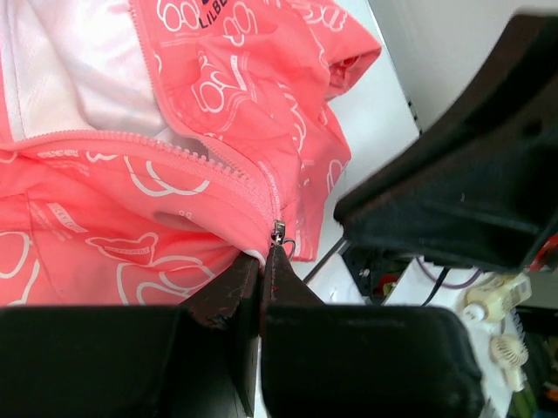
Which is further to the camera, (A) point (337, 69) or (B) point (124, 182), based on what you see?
(A) point (337, 69)

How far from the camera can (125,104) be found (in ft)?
0.915

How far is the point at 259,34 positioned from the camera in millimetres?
314

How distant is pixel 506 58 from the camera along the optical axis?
0.146m

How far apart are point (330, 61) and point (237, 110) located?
0.460 feet

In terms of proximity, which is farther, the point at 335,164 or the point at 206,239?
the point at 335,164

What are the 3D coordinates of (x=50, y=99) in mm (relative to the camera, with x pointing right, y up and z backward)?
(-153, 75, -226)

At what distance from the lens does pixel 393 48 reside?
0.642 m

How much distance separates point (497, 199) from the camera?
0.146 meters

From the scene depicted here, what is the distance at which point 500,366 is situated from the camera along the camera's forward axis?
754 millimetres

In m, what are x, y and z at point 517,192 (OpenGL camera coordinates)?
(0.102, 0.008, -0.144)

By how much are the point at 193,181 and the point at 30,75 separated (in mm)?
171

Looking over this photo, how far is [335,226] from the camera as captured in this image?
1.480 ft

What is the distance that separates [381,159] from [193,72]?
0.336 meters

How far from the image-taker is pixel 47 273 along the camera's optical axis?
19.3cm

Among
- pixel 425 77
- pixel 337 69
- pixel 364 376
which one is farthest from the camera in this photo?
pixel 425 77

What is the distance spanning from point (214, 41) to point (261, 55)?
42mm

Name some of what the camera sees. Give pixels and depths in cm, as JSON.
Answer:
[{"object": "zip slider", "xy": [279, 233], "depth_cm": 14.7}, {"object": "jacket", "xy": [105, 235], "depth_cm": 17.9}]
